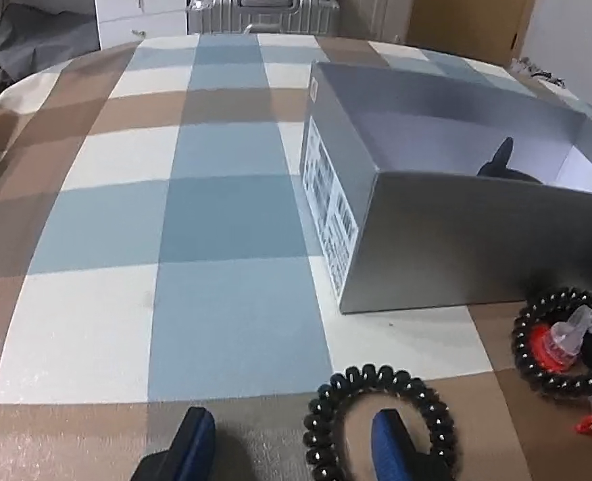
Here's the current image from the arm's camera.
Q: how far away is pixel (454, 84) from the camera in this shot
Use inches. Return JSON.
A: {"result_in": 7.6}
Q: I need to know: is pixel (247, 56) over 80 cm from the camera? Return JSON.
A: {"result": false}
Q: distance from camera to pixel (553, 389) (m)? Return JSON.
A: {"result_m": 0.126}
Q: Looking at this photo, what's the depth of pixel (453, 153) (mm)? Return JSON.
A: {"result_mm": 223}
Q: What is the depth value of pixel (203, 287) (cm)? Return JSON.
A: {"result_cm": 15.9}
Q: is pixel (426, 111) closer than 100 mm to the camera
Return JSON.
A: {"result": false}
